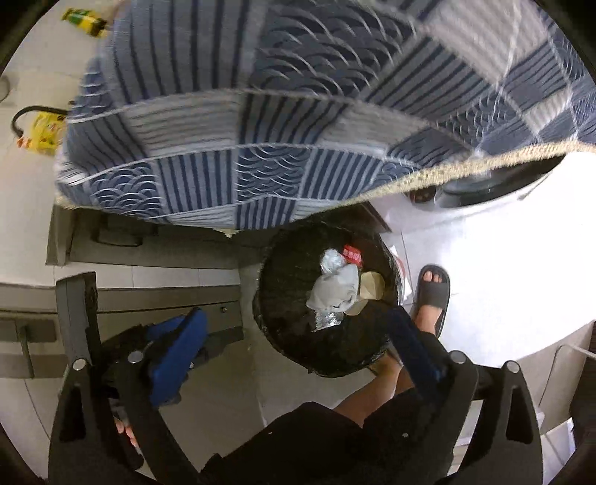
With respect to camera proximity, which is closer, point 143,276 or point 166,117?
point 166,117

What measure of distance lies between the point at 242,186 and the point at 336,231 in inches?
8.67

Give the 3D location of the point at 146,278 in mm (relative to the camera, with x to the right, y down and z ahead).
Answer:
(-538, 109, 693)

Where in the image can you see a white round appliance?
(495,194)

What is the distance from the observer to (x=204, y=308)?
90.8 centimetres

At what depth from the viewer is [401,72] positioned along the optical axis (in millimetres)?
93

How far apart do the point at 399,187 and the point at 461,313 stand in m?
0.674

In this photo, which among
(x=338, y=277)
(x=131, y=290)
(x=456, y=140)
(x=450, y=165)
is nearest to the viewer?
(x=456, y=140)

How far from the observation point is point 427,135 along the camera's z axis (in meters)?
0.166

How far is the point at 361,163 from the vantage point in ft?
0.734

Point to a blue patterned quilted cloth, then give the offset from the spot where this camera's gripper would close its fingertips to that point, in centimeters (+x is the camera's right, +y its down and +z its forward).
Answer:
(260, 130), offset (-2.8, -12.8, 3.2)

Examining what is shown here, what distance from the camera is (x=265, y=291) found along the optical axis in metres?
0.397

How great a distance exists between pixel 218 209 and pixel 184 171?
0.215 feet

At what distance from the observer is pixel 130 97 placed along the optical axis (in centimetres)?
8.3

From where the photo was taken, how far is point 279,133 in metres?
0.171

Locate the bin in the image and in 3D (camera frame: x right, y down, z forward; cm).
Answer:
(282, 298), at (-2.3, 9.3, 41.1)

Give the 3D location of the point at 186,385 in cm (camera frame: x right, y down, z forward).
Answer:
(-43.5, 54.7, 71.4)

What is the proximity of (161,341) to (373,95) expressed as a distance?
180mm

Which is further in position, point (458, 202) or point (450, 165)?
point (458, 202)

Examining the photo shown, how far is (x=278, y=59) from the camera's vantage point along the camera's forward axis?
8.7cm
